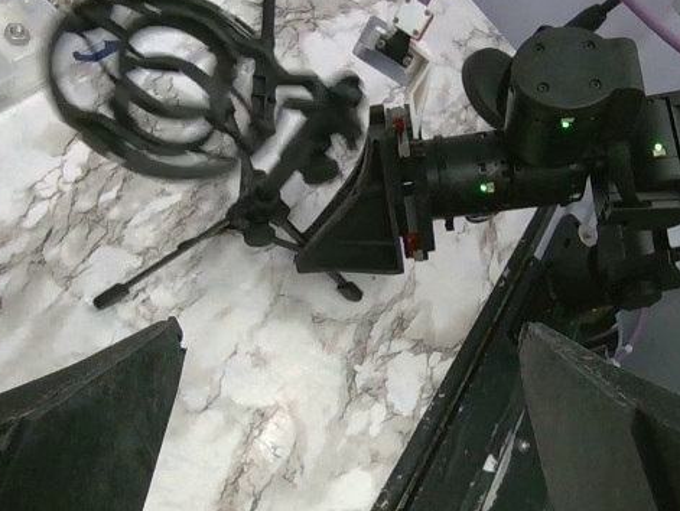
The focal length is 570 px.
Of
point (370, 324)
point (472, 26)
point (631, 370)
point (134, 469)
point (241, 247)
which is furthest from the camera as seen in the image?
point (472, 26)

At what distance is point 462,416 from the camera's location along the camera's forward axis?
49.1 cm

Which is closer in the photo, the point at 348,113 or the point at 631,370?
the point at 348,113

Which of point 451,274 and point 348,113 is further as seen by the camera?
point 451,274

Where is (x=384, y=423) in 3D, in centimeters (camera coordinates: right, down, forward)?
(3.6, 13.6, 45.2)

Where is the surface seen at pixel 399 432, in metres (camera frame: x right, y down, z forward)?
(0.048, 0.144, 0.456)

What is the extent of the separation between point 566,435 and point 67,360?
1.092ft

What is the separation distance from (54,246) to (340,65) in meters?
0.32

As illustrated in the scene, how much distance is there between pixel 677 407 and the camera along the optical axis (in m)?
0.09

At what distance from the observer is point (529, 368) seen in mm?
138

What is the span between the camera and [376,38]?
13.30 inches

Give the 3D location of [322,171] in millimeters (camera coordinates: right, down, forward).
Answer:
(-10, -52, 350)

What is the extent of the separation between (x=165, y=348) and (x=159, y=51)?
1.281 feet

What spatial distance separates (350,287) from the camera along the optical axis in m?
0.47

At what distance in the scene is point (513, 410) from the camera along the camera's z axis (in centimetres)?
52.0

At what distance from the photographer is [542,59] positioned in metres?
0.30

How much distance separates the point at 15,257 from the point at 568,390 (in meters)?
0.36

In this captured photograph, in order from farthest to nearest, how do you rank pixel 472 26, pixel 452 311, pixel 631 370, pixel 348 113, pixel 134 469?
pixel 472 26
pixel 631 370
pixel 452 311
pixel 348 113
pixel 134 469

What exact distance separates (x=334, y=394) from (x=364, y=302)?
84mm

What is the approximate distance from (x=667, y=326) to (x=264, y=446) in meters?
0.54

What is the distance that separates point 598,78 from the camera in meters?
0.29

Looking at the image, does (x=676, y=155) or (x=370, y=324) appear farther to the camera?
(x=370, y=324)

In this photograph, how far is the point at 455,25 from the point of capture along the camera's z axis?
674 mm
